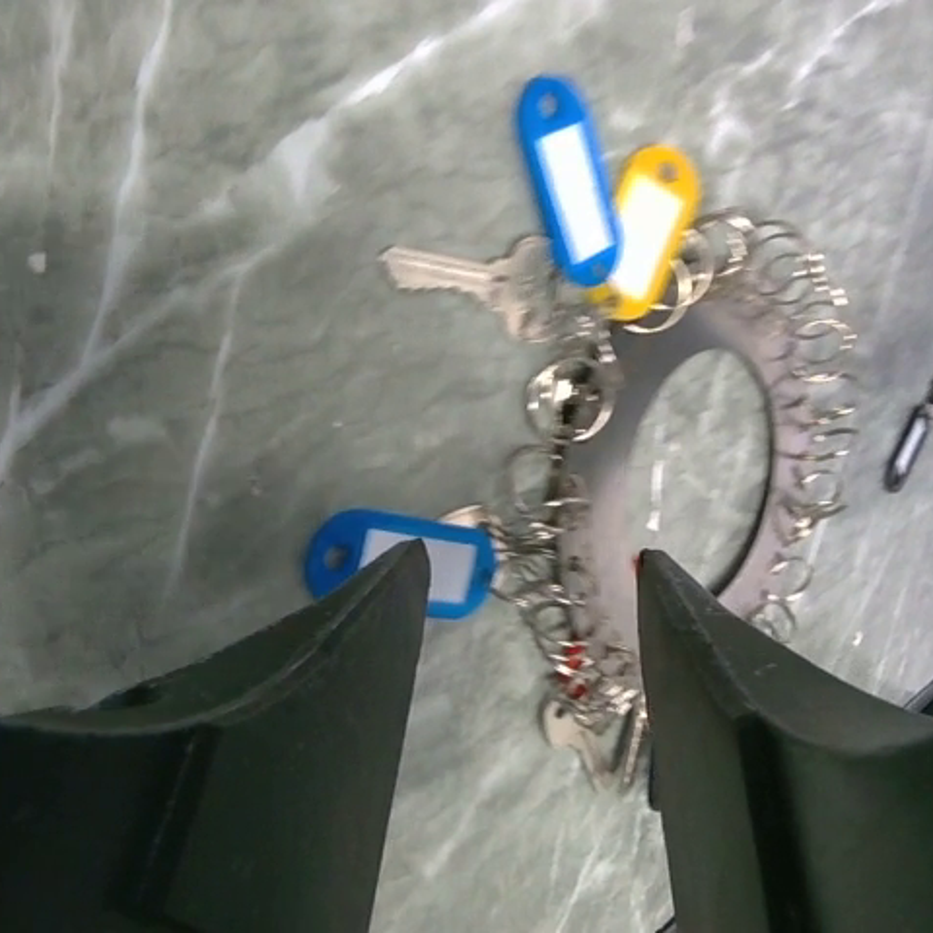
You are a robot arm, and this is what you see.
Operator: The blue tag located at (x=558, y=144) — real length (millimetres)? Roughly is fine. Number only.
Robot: 49
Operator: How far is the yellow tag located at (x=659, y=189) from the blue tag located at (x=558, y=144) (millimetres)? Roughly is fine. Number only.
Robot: 36
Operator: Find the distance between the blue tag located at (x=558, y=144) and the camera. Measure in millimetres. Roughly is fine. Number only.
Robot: 176
